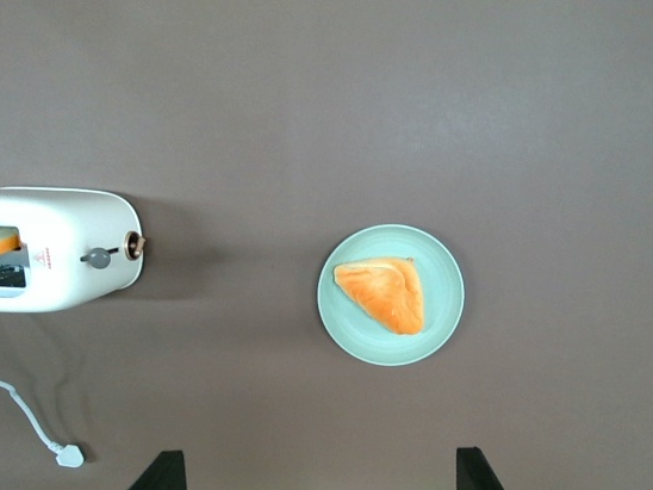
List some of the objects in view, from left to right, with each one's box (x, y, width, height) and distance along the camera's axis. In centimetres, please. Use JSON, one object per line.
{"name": "light green plate", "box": [317, 224, 148, 142], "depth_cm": 65.0}
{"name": "orange bread slice", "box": [334, 258, 90, 77], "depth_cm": 60.2}

